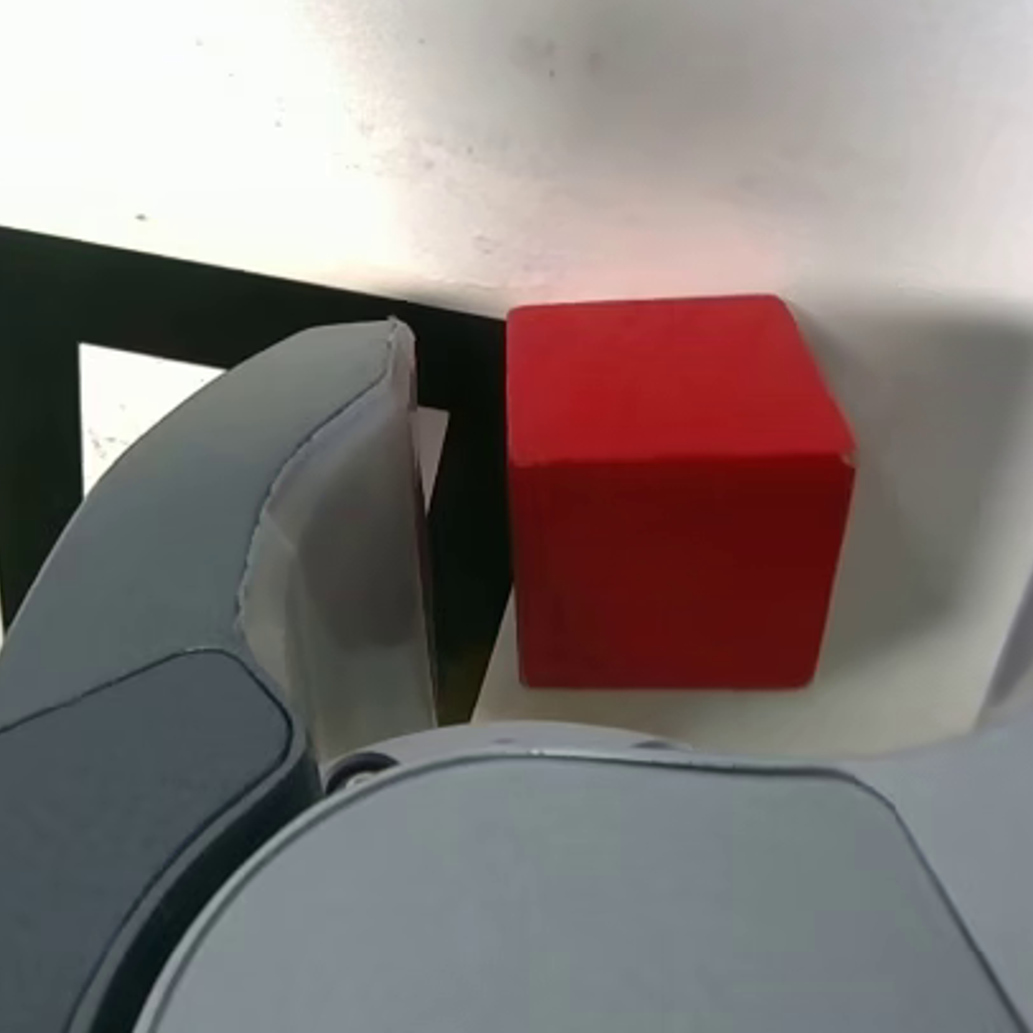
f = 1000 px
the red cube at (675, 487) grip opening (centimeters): 3.7
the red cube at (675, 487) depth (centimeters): 11.0
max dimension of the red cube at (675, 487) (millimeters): 54
